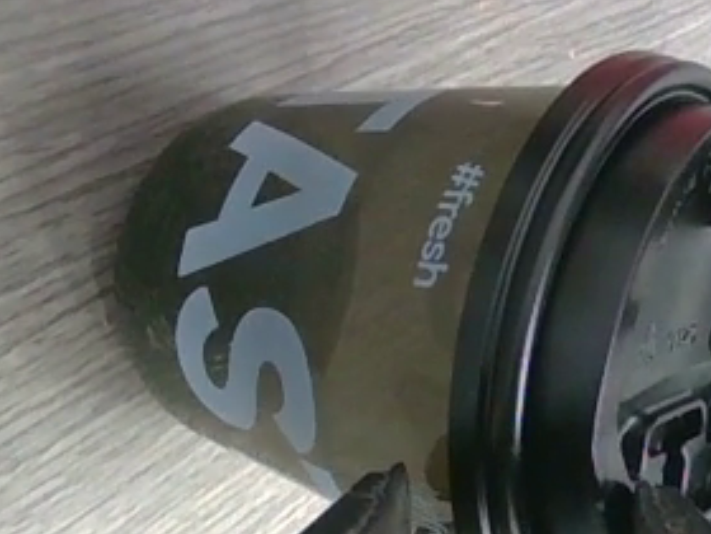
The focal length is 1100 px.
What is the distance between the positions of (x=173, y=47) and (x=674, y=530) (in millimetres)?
132

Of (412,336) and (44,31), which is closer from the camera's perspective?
(412,336)

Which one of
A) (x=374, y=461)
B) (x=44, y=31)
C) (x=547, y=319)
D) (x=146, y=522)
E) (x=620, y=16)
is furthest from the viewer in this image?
(x=620, y=16)

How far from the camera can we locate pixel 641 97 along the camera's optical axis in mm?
155

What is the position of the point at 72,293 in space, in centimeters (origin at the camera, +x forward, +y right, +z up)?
(19.7, -4.7, -0.5)

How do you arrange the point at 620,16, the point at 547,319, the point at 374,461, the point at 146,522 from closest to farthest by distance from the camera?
the point at 547,319 < the point at 374,461 < the point at 146,522 < the point at 620,16

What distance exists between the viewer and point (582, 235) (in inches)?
5.78

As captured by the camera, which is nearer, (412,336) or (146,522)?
(412,336)

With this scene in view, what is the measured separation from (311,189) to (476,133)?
0.029m

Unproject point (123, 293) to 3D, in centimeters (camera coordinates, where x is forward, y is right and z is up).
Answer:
(20.2, -4.0, -0.5)

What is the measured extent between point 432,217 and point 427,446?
0.106 feet

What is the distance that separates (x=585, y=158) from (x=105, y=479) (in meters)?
0.111

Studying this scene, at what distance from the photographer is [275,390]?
176 millimetres

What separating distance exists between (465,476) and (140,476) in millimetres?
89

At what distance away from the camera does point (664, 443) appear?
0.509ft

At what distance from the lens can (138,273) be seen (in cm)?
19.9

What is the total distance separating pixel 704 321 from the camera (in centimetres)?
16.2

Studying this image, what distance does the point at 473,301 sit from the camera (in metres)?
0.147

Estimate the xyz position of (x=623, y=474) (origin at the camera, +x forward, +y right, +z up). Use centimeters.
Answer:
(14.4, 3.6, -2.8)

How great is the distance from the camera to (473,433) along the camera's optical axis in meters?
0.145

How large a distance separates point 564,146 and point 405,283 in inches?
1.16

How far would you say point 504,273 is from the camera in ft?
0.474

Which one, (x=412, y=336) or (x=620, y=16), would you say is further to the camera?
(x=620, y=16)
